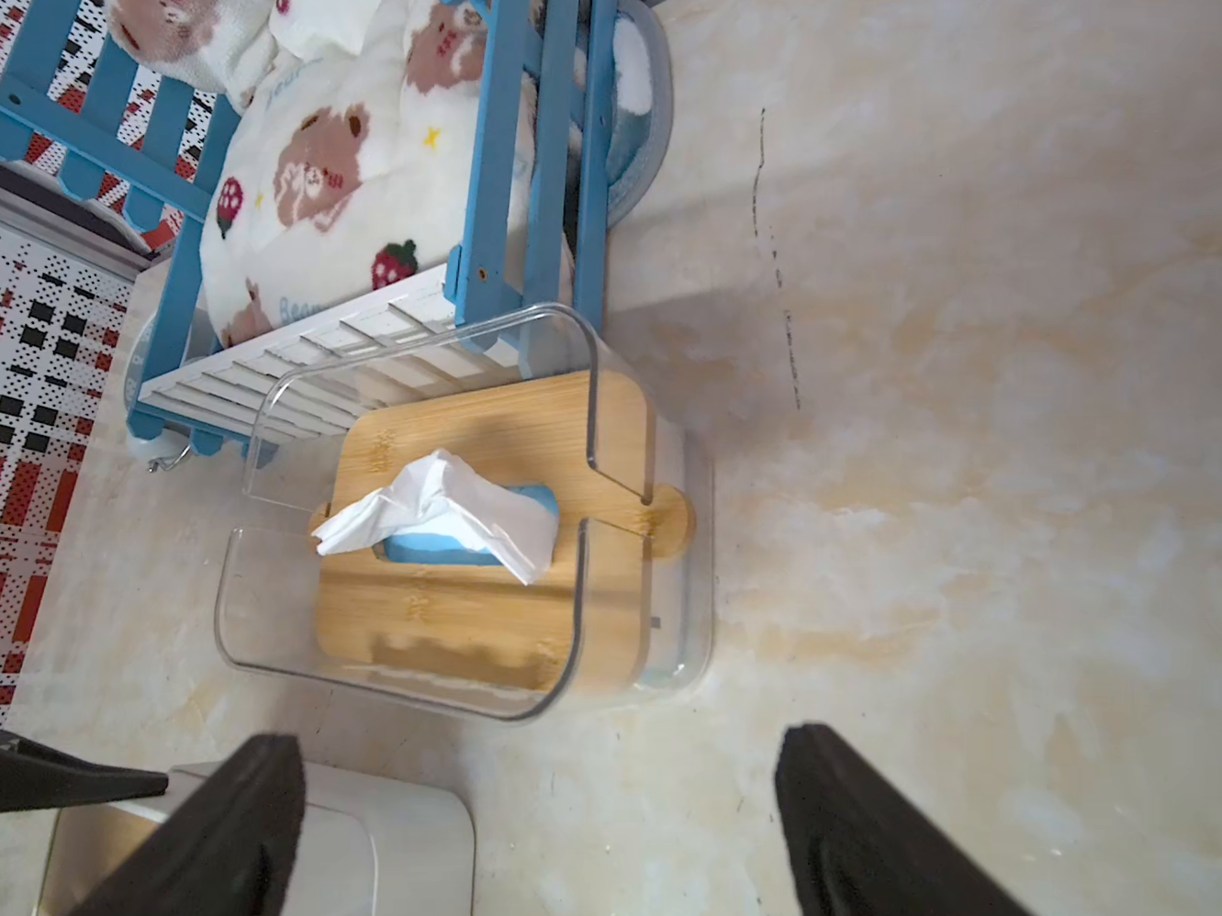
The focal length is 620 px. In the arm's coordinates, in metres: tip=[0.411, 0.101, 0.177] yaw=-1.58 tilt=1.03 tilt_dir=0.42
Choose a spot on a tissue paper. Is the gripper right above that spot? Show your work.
Tissue paper: at (442, 498)
Where the gripper would land: (797, 754)
Error right in the picture ≈ -0.083 m
Error up in the picture ≈ 0.075 m
Picture right, in the arm's axes = (cos(yaw), sin(yaw)) = (cos(-1.58), sin(-1.58)) = (-0.009, -1.000)
Picture up, in the arm's axes = (-sin(yaw), cos(yaw)) = (1.000, -0.009)
Move = error right × picture right + error up × picture up = -0.083 × (-0.009, -1.000) + 0.075 × (1.000, -0.009) = (0.076, 0.082) m
Goal = tip + move = (0.411, 0.101) + (0.076, 0.082) = (0.487, 0.183) m
Distance to move = √(0.076² + 0.082²) = 0.112 m
Lined up (within 0.02 m)? 0.112 ≥ 0.02, so no
